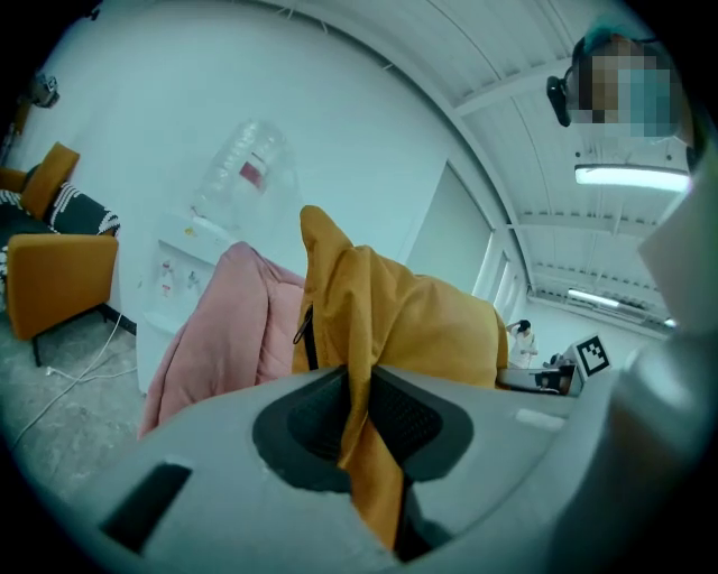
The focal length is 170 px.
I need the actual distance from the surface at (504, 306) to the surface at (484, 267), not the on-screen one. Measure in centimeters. 142.3 centimeters.
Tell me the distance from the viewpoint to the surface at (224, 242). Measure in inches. 19.9 inches.
